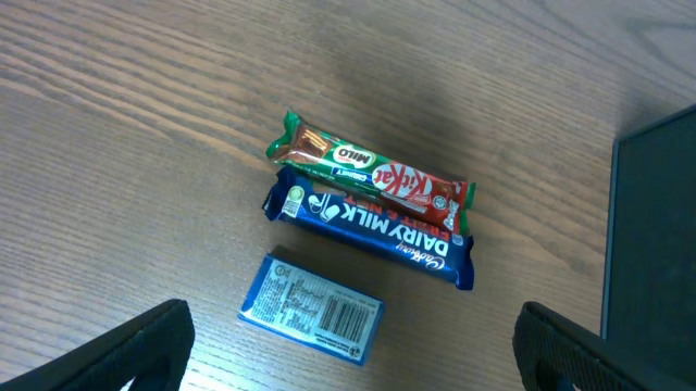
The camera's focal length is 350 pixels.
**Question:** If you number the objects in this photo along a horizontal line so that the KitKat bar near (433, 199) gets a larger number than the blue-wrapped chocolate bar near (308, 204), do you start counting from the left or right?
**Answer:** Left

**Question:** Treating the image as a 2D array with row 0 at the bottom, is the blue-wrapped chocolate bar near (308, 204) in a lower-numbered row than the small blue packet near (298, 304)?
**Answer:** No

**Question:** If the image were rotated 180 degrees, which side of the KitKat bar near (433, 199) would the small blue packet near (298, 304) be on, left or right?
**Answer:** Right

